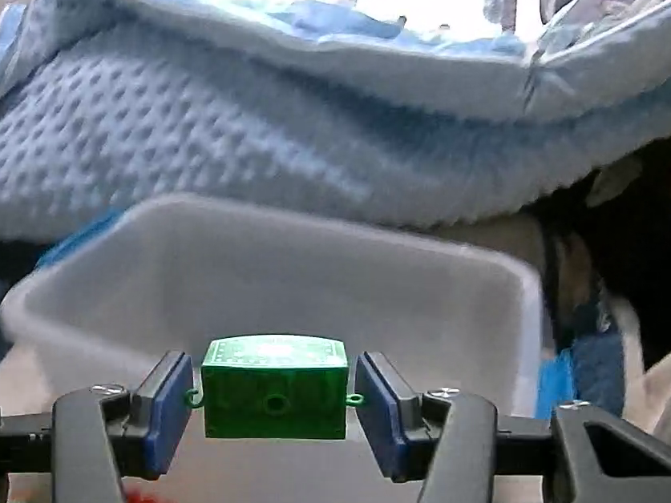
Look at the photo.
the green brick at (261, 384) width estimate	3.2 centimetres
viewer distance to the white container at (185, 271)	44.4 centimetres
